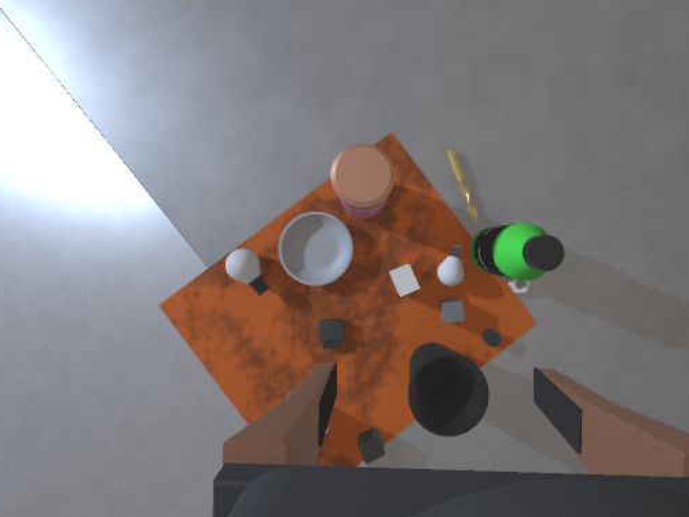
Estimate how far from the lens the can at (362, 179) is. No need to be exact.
0.30 metres
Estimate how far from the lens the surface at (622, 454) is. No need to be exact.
0.09 metres
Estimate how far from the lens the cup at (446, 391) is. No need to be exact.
0.42 metres
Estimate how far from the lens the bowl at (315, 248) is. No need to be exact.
0.44 metres
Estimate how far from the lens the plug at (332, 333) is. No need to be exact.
0.43 metres
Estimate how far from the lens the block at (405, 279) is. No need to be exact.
0.40 metres
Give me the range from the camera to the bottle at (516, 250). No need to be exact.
0.32 metres
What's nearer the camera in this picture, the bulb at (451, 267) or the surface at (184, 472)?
the bulb at (451, 267)
